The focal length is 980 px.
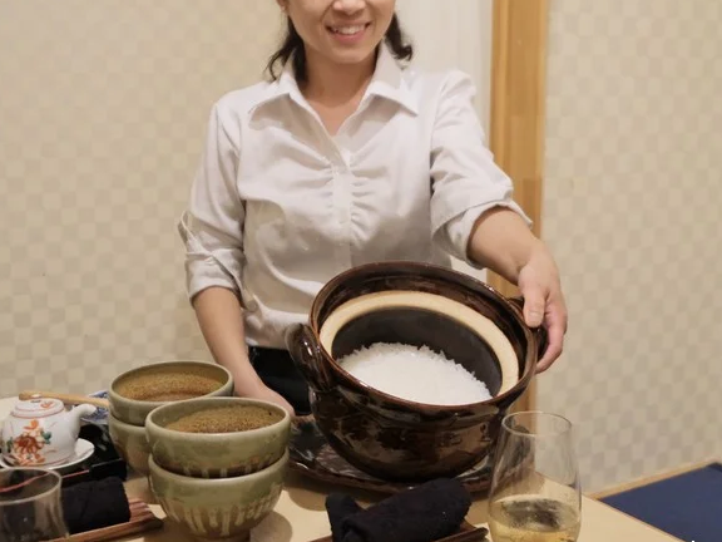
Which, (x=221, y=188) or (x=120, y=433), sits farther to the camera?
(x=221, y=188)

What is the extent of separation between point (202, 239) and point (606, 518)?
3.09ft

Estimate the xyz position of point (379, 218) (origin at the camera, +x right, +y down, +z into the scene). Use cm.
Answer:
(3, -9, 171)

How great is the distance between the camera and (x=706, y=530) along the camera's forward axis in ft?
9.21

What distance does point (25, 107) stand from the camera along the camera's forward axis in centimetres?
237

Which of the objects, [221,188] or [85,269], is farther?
[85,269]

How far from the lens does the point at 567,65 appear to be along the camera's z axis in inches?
114

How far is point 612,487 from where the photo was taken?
320 centimetres

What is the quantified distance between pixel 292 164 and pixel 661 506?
75.7 inches

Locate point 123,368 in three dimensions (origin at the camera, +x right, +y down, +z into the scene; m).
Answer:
(-0.63, 0.26, 2.62)

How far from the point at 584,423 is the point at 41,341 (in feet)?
5.54

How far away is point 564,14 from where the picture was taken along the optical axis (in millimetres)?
2849

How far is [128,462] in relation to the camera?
49.2 inches

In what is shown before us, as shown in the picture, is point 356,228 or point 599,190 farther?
point 599,190

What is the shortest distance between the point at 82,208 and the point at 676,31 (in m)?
1.88

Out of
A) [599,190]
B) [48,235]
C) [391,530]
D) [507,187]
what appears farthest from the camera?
[599,190]

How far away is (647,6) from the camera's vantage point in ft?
9.77

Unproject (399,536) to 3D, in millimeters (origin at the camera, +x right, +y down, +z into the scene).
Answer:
(42, 288, 1064)

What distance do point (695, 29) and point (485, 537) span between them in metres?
2.40

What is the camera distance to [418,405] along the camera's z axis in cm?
109

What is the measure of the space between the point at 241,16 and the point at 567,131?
3.37 ft

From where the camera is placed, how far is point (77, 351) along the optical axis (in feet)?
8.35

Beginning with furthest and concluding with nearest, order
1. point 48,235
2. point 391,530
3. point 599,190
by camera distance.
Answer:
point 599,190 → point 48,235 → point 391,530
